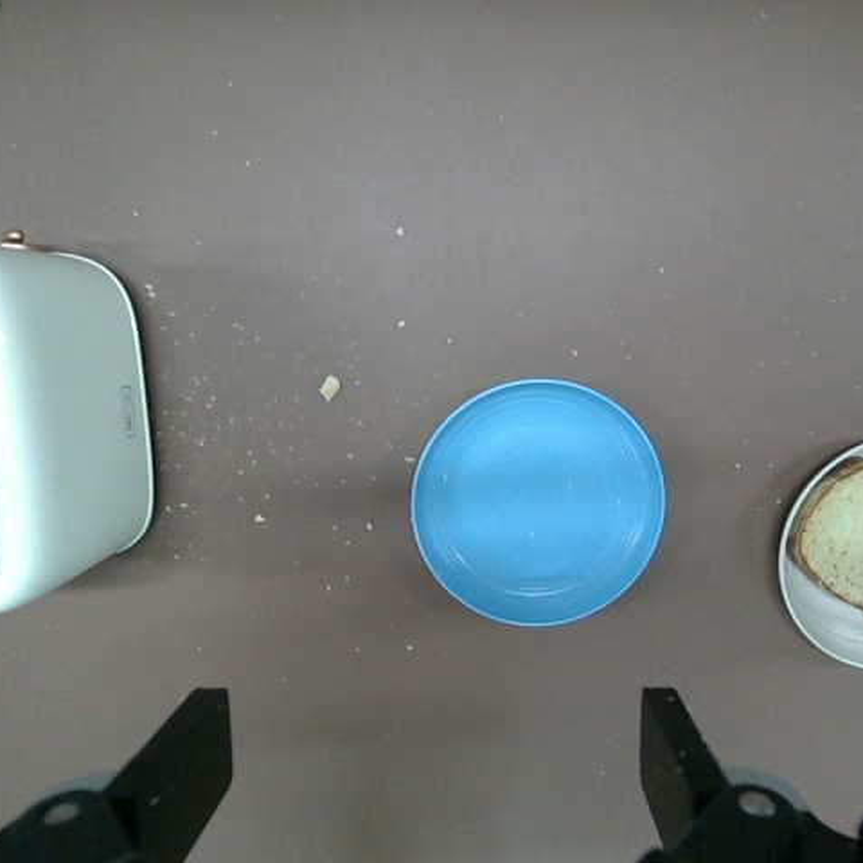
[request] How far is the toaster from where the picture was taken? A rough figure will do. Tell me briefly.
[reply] The scene depth at the toaster is 16 in.
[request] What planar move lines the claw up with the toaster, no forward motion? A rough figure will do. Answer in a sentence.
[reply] The horizontal and vertical correction to target the toaster is 10 in to the left and 1 in up.
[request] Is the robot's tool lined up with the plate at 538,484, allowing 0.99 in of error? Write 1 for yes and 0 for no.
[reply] 0
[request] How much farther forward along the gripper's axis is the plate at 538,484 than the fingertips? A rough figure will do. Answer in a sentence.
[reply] In the pointing direction, the distance still to close between the jaws and the plate at 538,484 is 16 in.
